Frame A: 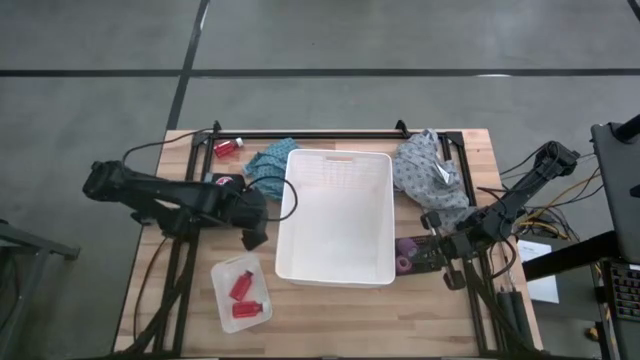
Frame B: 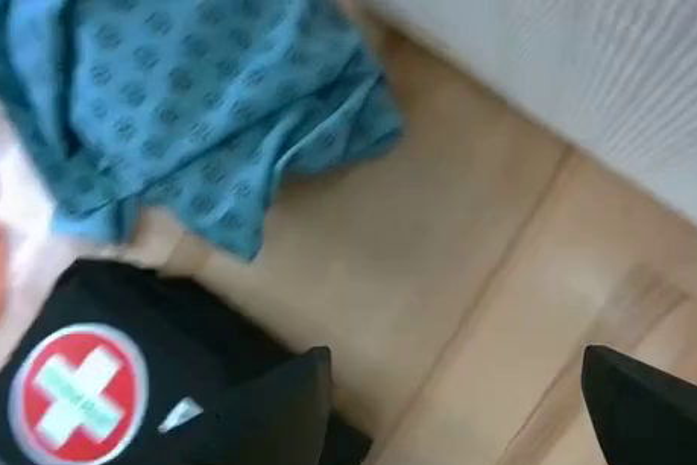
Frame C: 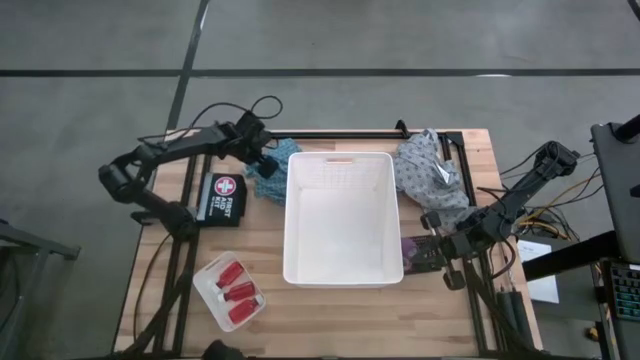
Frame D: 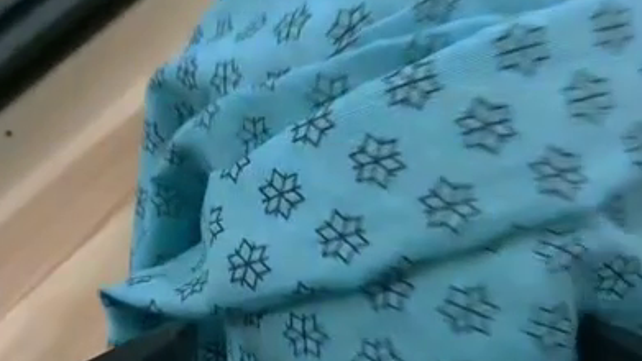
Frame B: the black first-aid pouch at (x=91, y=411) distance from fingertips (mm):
208
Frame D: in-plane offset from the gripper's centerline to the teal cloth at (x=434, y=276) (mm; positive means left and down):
(-7, -18)
